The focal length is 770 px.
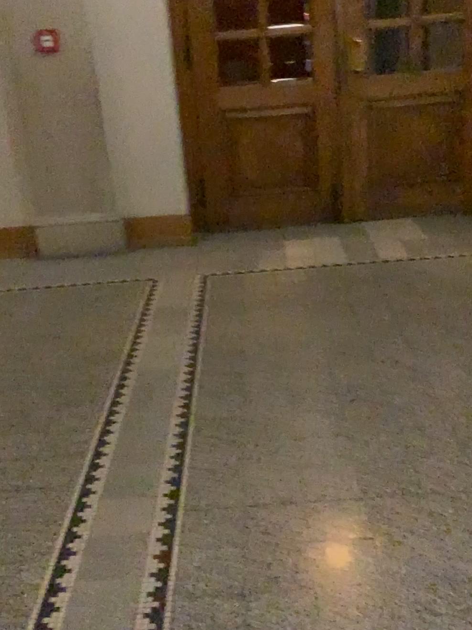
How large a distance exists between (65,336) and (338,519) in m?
2.11

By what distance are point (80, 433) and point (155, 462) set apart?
42 cm

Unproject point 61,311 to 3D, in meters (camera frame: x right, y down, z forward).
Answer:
(-1.01, -0.02, 4.47)

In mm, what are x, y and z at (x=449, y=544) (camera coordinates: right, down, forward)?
(640, 684, 2322)

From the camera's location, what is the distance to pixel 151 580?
229 cm

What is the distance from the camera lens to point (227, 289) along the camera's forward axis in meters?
4.60

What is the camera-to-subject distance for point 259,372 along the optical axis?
352 cm

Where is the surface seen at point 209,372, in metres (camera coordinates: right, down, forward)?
(-0.12, 0.26, 3.56)

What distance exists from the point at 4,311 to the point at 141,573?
259 centimetres

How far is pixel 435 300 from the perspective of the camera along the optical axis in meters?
4.16

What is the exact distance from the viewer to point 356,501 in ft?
8.41

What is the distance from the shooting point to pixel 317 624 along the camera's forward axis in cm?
208

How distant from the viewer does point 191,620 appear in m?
2.13

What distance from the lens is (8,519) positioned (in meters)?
2.63

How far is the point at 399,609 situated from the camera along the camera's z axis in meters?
2.10

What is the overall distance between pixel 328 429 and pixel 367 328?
1.00 meters
